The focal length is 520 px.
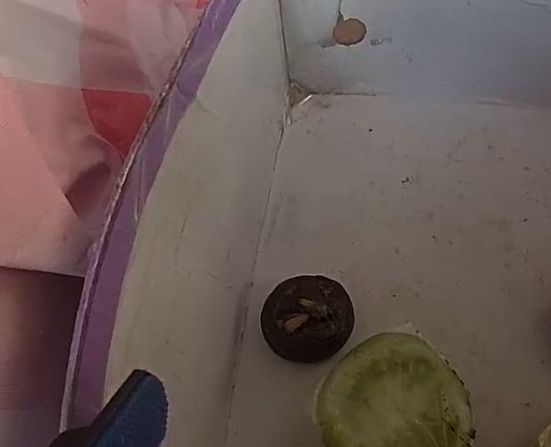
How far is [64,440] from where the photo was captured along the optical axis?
0.280 ft

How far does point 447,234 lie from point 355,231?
4.6cm

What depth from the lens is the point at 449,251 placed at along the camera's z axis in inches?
9.57

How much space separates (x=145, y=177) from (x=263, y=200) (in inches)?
4.47

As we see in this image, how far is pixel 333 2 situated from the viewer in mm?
244

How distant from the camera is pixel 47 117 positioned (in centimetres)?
16.9

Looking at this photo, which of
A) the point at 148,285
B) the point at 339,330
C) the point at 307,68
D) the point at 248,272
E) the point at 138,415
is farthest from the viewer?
the point at 307,68

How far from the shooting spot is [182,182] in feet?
0.583

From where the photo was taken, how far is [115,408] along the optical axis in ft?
0.314

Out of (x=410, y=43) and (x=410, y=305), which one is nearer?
(x=410, y=305)

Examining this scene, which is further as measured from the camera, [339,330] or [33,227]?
[339,330]

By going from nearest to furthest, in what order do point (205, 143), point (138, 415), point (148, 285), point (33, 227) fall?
point (138, 415) < point (33, 227) < point (148, 285) < point (205, 143)

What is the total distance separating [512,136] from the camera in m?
0.266

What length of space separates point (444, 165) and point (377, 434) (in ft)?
0.497

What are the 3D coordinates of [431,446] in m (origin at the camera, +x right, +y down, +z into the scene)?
(0.056, 0.085, 0.175)

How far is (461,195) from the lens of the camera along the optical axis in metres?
0.255

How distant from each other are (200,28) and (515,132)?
18.9 cm

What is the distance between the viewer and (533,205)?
0.245 meters

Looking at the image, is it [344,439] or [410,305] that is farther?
[410,305]

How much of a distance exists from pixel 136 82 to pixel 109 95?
2.9 cm

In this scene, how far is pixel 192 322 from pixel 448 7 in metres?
0.193

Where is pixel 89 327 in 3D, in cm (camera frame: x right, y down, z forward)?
(-5.1, 2.7, 13.1)

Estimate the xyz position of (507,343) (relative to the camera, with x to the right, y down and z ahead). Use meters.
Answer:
(0.106, 0.056, 0.216)
